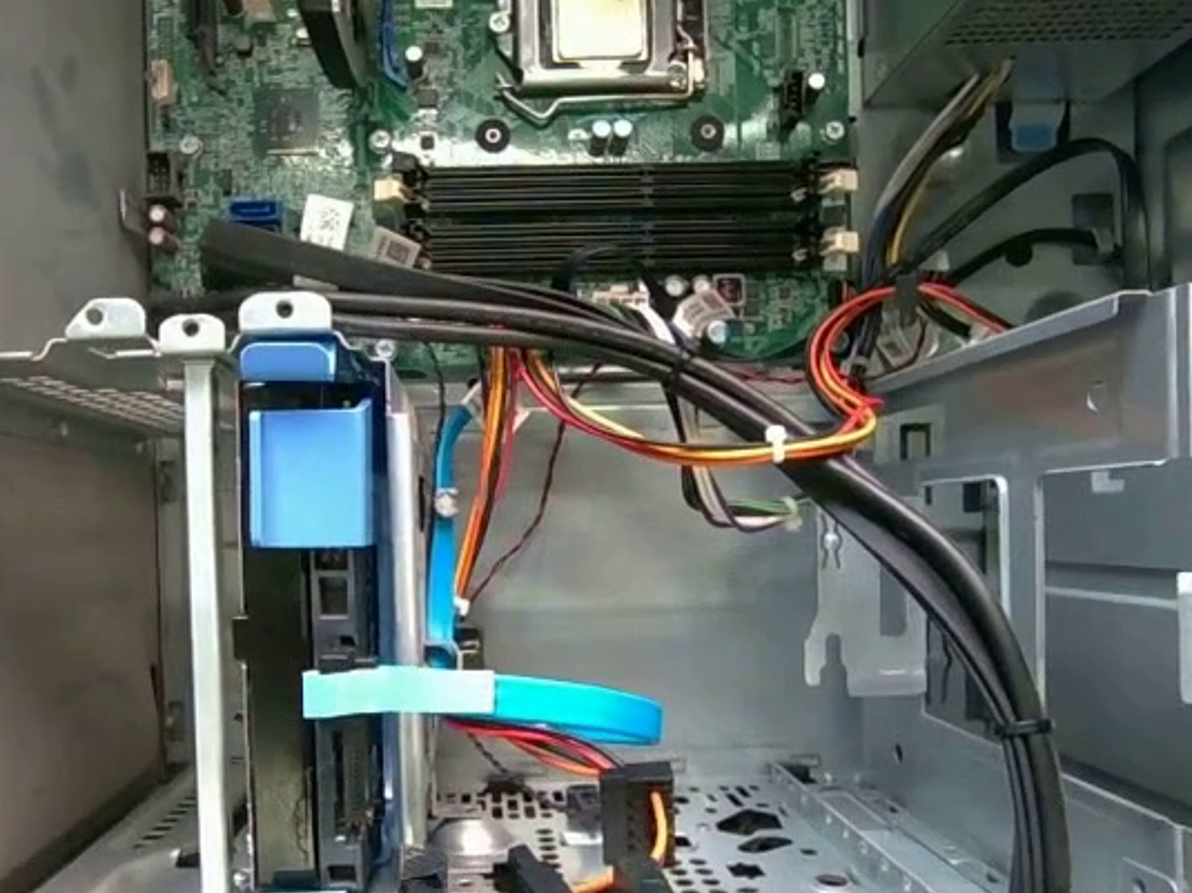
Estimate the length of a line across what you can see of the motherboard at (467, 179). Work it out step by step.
Physical size: about 23.7 cm
Edge pixels: (148, 179), (852, 179)
Apparent size = 852 - 148 = 704 px
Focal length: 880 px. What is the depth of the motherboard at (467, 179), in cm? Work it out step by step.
Depth = focal length * physical size / apparent size = 880 * 23.7 / 704 = 29.6 cm
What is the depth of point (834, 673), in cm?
27.1
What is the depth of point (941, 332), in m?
0.30
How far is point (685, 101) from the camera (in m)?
0.30
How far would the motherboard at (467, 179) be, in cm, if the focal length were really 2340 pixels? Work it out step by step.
Depth = focal length * physical size / apparent size = 2340 * 23.7 / 704 = 78.8 cm
